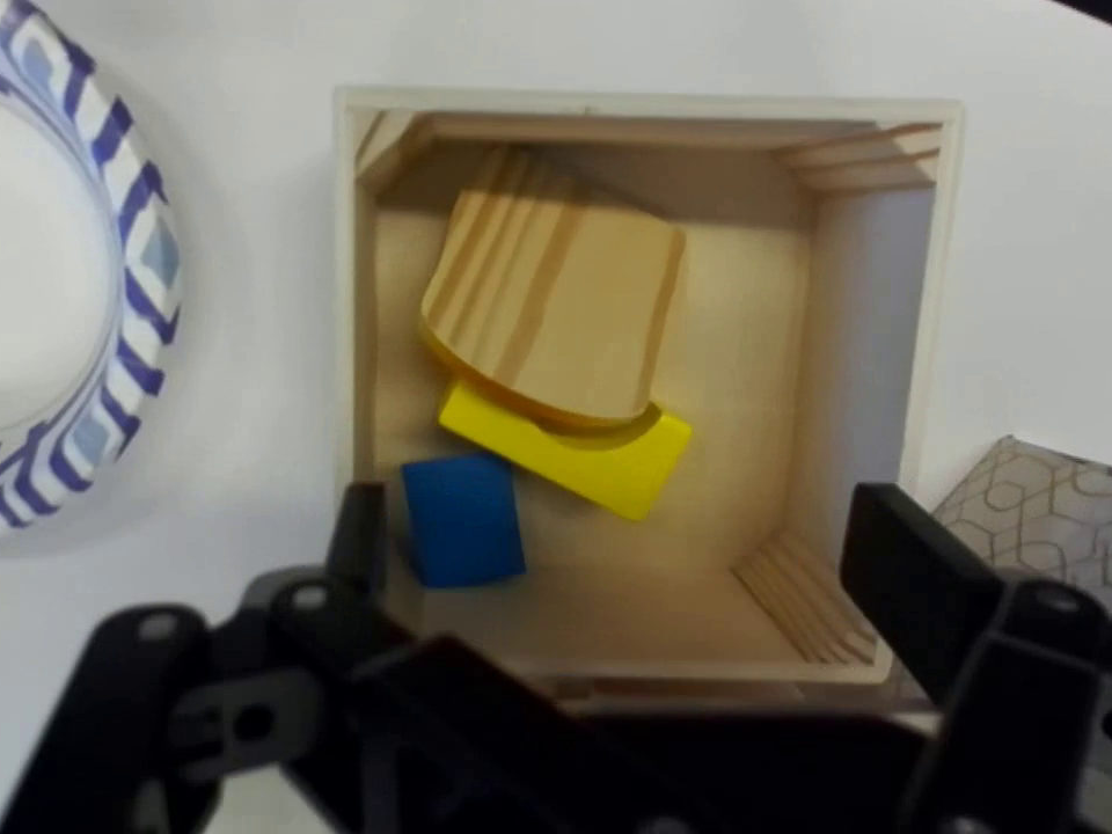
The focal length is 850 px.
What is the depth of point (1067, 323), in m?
0.243
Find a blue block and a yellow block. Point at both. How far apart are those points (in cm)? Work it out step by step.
Blue block: at (461, 522), depth ~ 23.3 cm
Yellow block: at (573, 447), depth ~ 21.7 cm
Gap in the image plane ~ 3.6 cm
Depth gap = 23.3 - 21.7 = 1.6 cm
Total distance = sqrt(gap in the image plane**2 + depth gap**2) = sqrt(3.6**2 + 1.6**2) = 3.9 cm
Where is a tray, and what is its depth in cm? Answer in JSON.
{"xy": [631, 105], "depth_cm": 17.4}
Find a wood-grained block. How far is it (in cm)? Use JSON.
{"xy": [562, 289], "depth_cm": 21.2}
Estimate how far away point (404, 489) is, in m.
0.232
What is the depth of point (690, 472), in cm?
24.9
